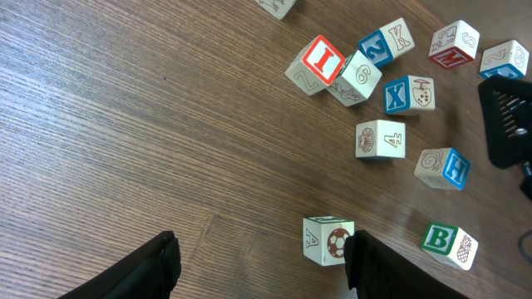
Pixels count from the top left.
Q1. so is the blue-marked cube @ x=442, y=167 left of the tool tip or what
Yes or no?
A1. no

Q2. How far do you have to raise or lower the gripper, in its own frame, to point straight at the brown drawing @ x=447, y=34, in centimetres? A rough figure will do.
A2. 6 cm up

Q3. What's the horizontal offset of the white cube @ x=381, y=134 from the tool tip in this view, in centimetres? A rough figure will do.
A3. 9 cm right

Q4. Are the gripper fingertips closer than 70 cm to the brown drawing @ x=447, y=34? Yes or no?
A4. yes

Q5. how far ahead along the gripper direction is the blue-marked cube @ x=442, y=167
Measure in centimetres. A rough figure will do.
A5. 14 cm

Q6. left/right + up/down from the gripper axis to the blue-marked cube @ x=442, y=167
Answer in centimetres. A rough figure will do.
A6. 16 cm right; 5 cm down

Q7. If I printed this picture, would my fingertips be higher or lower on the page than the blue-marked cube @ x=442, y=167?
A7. lower

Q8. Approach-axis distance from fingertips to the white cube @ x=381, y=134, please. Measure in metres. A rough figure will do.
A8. 0.13 m

